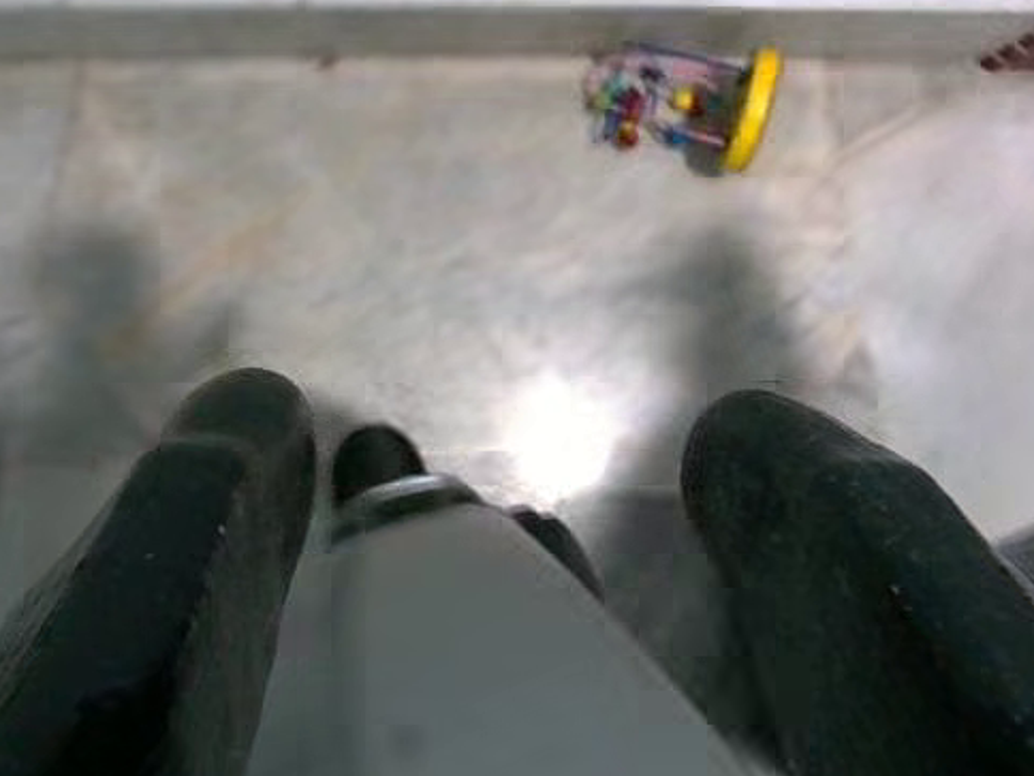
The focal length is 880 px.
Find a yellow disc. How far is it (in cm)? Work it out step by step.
Position in the image: (755, 112)
Edge pixels: (735, 170), (772, 47)
Span in the image = sqrt((772 - 735)^2 + (170 - 47)^2) = 128 px
True span ≈ 8.5 cm
Distance from the camera = focal length * true span / span in the image = 880 * 8.5 / 128 = 58.4 cm
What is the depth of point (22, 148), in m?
0.649
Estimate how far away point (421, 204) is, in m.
0.661
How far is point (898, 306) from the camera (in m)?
0.682
